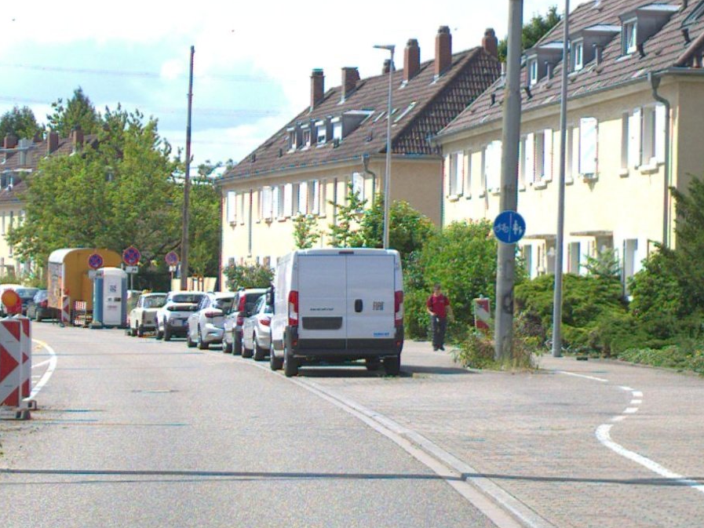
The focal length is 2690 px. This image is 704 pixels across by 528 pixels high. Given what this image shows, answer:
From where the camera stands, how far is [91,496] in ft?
66.6

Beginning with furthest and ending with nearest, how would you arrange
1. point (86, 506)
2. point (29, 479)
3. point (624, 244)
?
point (624, 244), point (29, 479), point (86, 506)

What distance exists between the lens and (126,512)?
18635 mm

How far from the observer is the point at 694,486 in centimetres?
2062

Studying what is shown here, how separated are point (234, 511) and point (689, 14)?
4782 cm

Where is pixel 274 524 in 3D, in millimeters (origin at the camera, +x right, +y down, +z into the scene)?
(-505, 1691, 17513)

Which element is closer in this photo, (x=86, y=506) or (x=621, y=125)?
(x=86, y=506)

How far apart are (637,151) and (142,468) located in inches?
1631

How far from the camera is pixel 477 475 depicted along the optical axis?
2170cm

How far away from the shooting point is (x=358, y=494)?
20.0 metres

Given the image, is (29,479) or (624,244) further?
(624,244)

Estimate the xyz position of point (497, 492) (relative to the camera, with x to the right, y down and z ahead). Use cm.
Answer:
(110, 171, 2020)

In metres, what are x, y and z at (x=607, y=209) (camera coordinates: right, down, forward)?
(6.25, -1.31, 66.08)

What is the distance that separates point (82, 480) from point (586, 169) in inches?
1863

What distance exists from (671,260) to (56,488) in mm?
35600

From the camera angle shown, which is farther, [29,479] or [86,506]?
[29,479]

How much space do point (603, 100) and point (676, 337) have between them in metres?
13.3

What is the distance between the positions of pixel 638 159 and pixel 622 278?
3094mm

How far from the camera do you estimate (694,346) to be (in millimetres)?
51549

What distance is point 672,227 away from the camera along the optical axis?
59.8 m

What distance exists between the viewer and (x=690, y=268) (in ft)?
178

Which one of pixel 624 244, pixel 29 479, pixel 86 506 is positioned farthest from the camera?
pixel 624 244

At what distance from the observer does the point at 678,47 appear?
62.9 meters
